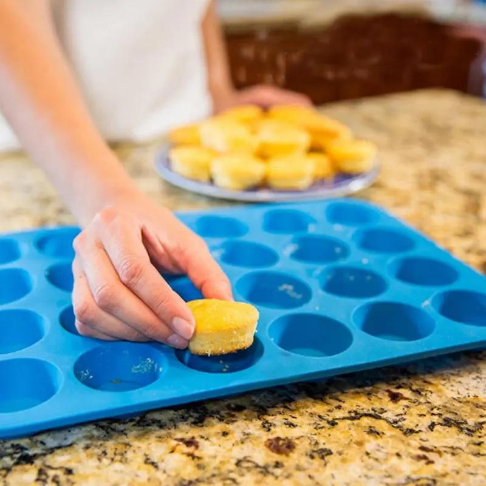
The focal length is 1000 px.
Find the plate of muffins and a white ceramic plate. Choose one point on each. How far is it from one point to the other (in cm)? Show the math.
Plate of muffins: at (268, 156), depth ≈ 95.5 cm
White ceramic plate: at (260, 192), depth ≈ 88.8 cm
Gap in the image plane ≈ 3.9 cm
Depth gap = 95.5 - 88.8 = 6.7 cm
Distance = sqrt(gap in the image plane^2 + depth gap^2) = sqrt(3.9^2 + 6.7^2) = 7.8 cm
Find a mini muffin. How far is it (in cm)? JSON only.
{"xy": [222, 326], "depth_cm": 59.7}
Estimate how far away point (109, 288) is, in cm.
60.4
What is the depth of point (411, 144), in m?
1.108
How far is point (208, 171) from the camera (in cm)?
91.6
